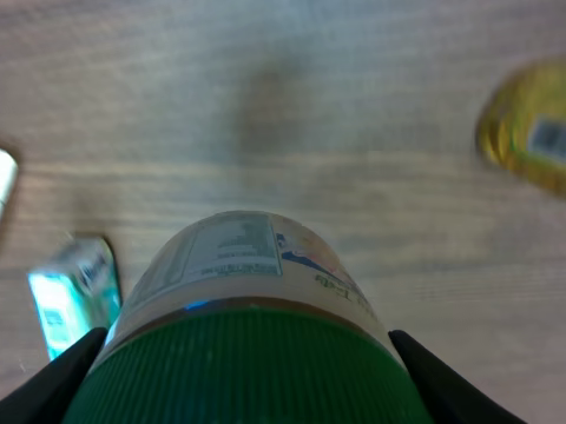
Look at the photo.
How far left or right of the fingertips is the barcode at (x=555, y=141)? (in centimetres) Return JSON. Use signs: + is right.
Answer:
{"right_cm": 13.0}
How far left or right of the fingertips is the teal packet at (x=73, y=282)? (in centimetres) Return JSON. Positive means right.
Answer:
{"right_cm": -10.5}
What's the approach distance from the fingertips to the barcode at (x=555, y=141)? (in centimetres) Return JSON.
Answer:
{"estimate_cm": 9.4}
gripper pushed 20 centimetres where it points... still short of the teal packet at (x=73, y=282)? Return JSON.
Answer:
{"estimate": false}
